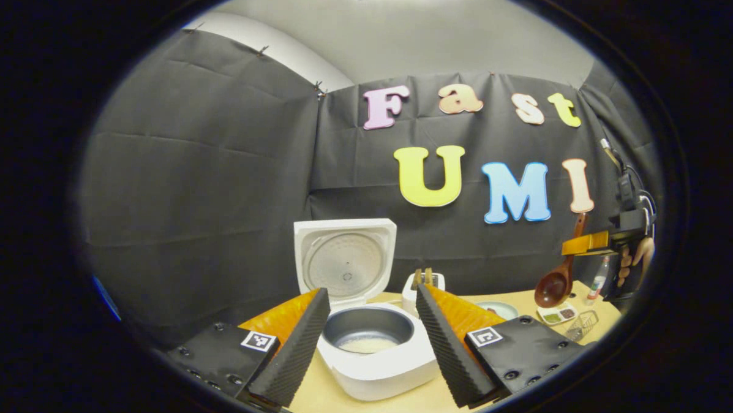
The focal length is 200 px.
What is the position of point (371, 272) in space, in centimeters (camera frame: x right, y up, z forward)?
(1.3, -20.9, 51.2)

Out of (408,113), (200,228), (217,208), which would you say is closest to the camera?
(200,228)

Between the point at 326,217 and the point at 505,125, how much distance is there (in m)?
1.153

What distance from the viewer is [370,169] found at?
3.416 feet

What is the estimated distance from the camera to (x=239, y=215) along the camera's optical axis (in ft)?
2.489

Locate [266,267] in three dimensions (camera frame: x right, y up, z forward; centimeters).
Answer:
(-51.0, -35.5, 86.2)

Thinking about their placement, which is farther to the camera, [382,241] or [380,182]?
[380,182]

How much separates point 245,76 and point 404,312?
1.394 meters

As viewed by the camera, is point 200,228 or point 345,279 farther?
point 200,228

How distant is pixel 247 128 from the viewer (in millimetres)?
775

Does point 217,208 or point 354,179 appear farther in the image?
point 354,179

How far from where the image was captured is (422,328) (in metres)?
0.346

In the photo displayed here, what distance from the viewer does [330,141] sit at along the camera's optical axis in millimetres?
1209

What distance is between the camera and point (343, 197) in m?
1.097

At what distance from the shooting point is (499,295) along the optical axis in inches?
26.15

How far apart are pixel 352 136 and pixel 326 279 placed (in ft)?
3.166

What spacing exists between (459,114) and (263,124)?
1052 mm

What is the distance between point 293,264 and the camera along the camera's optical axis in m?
1.018

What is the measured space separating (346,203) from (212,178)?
0.715 meters

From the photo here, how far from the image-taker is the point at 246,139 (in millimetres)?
781

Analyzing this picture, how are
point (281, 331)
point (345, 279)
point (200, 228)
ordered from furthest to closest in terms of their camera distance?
point (200, 228), point (345, 279), point (281, 331)

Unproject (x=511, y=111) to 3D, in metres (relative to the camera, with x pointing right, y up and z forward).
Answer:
(0.750, 0.554, 0.685)

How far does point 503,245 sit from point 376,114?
1.070 meters
